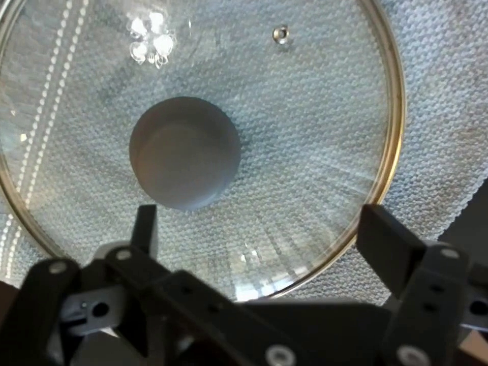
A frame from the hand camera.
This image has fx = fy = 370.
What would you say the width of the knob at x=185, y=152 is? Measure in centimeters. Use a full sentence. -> Width-wise, the knob at x=185, y=152 comes in at 7 centimeters.
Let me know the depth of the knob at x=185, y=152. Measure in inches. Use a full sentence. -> The estimated depth of the knob at x=185, y=152 from the camera is 8 inches.
